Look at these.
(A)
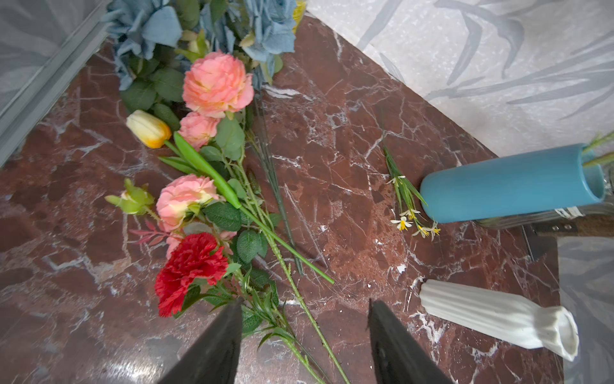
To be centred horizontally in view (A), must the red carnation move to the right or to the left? Right
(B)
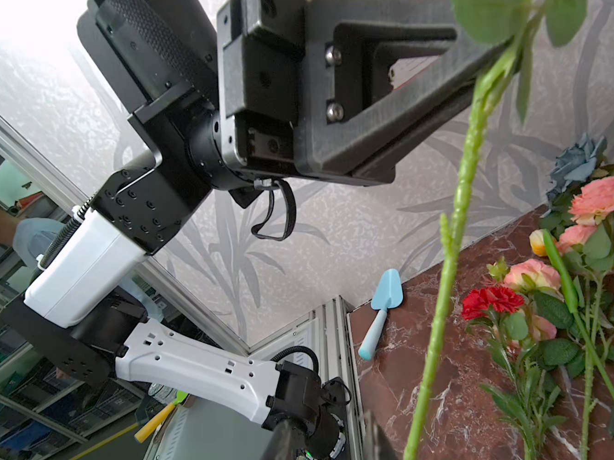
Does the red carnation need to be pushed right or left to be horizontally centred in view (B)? Left
